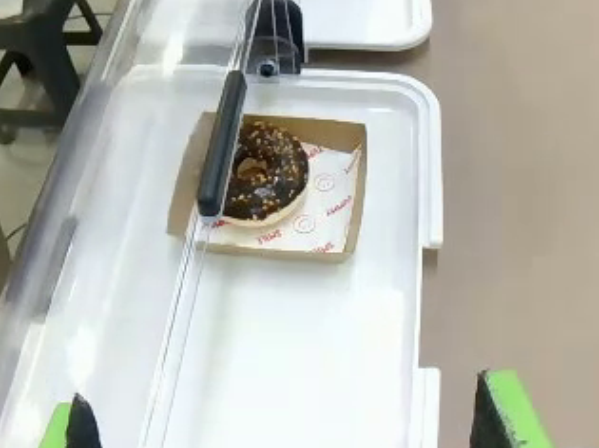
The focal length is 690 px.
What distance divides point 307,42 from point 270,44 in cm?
6.7

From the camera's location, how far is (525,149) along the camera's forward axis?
600mm

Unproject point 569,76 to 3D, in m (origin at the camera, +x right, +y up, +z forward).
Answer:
(0.274, 0.145, 0.650)

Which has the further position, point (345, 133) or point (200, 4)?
point (345, 133)

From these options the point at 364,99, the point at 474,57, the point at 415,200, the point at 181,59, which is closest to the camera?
the point at 181,59

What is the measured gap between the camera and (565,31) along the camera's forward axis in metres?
0.686

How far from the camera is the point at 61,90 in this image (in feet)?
5.484

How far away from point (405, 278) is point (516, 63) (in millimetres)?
282

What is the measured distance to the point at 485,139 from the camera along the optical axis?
1.991ft

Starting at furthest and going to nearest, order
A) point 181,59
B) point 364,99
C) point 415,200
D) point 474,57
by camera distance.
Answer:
point 474,57 → point 364,99 → point 415,200 → point 181,59

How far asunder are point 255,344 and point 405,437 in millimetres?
129

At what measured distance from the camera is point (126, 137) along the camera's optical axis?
1.266 feet

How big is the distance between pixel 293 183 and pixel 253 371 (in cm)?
15.2

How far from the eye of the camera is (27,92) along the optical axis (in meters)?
1.860

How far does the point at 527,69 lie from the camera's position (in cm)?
65.6

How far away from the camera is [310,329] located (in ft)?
1.650

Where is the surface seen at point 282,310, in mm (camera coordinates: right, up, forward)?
(-12, -65, 513)

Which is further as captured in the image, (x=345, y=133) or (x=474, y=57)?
(x=474, y=57)

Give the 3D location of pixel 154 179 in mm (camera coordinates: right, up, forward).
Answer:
(-77, 24, 365)

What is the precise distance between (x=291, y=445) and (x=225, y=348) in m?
0.088

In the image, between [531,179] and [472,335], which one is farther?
[531,179]

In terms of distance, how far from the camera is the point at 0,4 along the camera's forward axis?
1.466 metres

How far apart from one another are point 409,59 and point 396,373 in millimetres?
327
